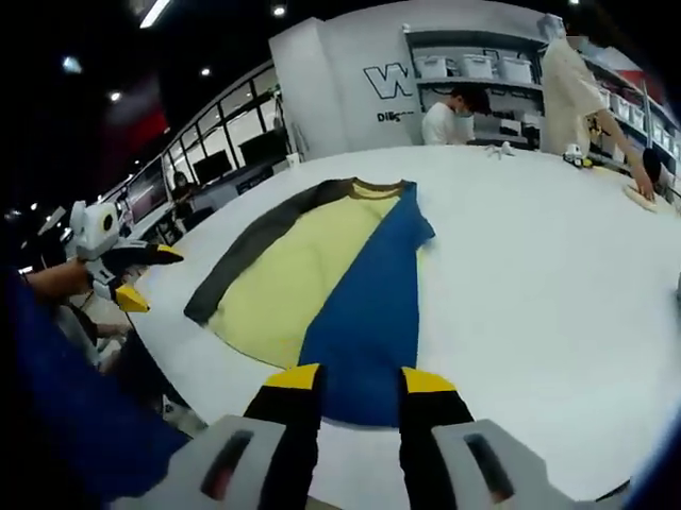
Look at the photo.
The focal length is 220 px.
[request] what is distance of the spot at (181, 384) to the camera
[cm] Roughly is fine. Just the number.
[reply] 20
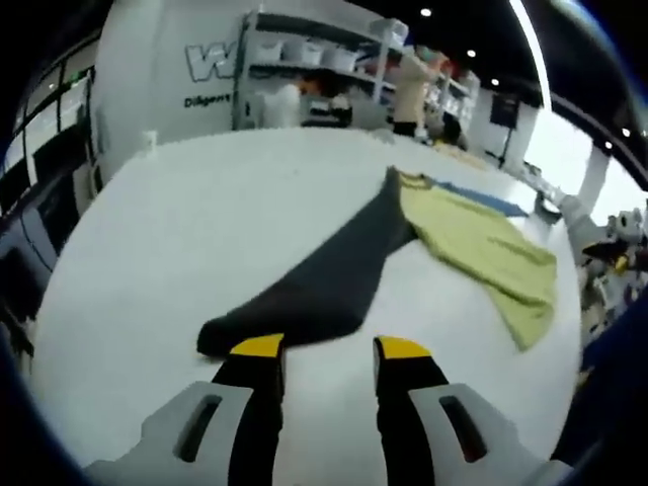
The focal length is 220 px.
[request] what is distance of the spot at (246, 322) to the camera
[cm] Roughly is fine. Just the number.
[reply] 14
